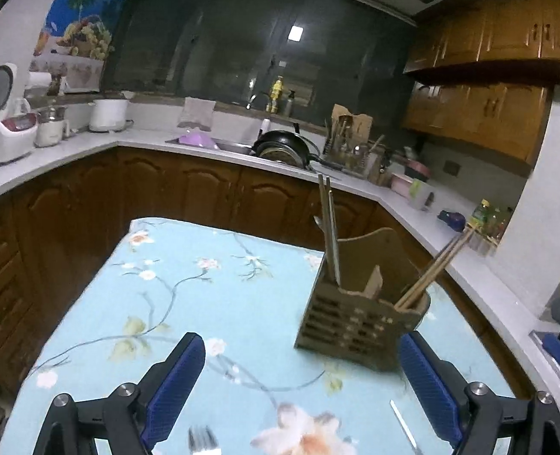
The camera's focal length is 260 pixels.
- How distant is the spot at 187,267 from the spot at 310,94?
[A] 11 feet [B] 23 feet [C] 6 feet
- [C]
- Which one's further back, the spot at 310,94 or the spot at 474,114?
[A] the spot at 474,114 [B] the spot at 310,94
- [B]
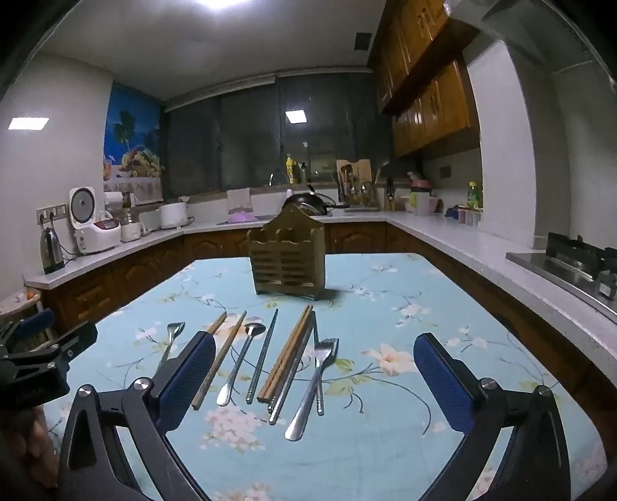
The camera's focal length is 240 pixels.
- How distant is the spot at 123,220 from the spot at 355,118?
[A] 12 feet [B] 7 feet
- [B]
- Which one's further back, the spot at 172,250 or the spot at 355,118?
[A] the spot at 355,118 [B] the spot at 172,250
- [A]
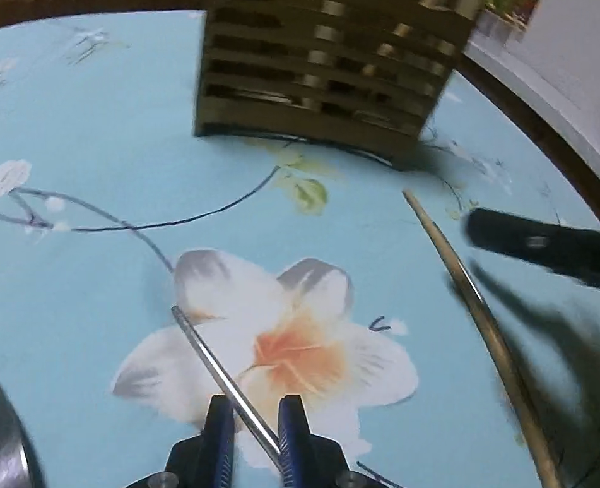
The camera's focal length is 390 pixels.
- How distant is the spot at 542,327 from the spot at 79,143? Roughly is fine.
- 1 foot
- Which one's further back, the spot at 217,161 or the spot at 134,234?
[A] the spot at 134,234 [B] the spot at 217,161
- [B]
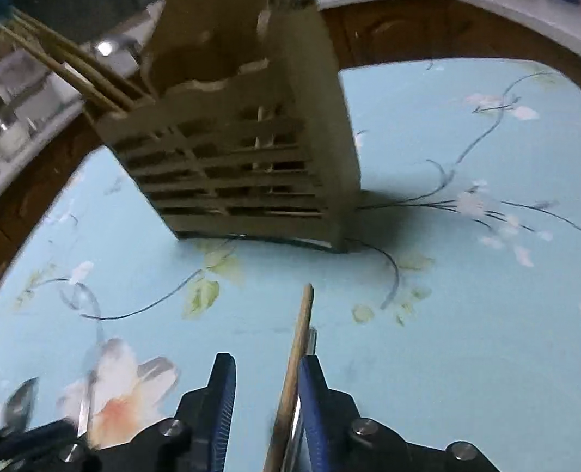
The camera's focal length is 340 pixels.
- Which one's further back, the spot at 214,19 or the spot at 42,244?
[A] the spot at 42,244 [B] the spot at 214,19
- [A]
